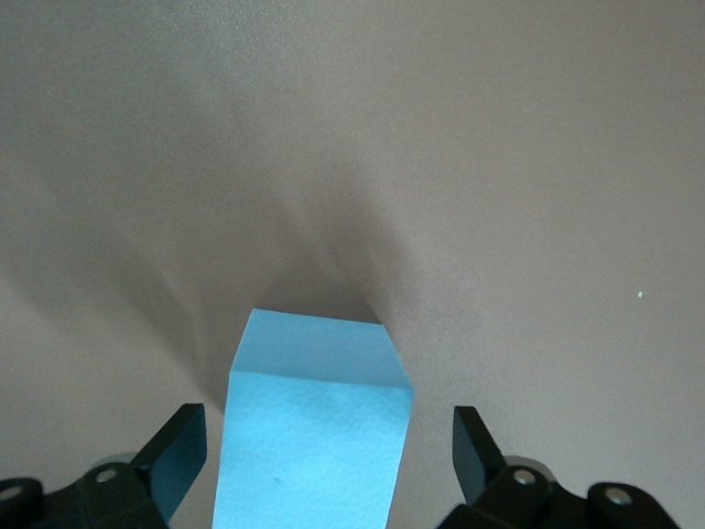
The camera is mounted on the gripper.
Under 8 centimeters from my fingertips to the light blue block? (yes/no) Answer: yes
